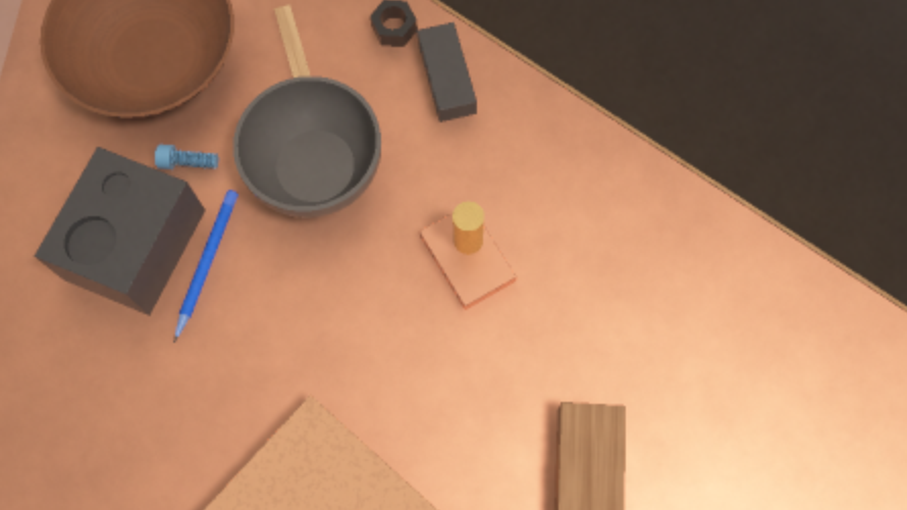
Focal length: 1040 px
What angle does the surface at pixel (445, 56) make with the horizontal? 0°
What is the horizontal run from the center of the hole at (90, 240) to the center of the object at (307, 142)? 163mm
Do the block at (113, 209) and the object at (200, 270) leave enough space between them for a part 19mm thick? No
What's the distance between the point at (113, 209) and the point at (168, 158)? 71mm
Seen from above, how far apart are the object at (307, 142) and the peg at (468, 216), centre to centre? 132mm
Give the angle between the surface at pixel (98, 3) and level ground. 46°
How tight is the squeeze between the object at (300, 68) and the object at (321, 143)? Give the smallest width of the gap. 16mm
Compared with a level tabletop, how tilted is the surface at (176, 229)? 90°
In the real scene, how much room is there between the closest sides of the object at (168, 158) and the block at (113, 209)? 14mm
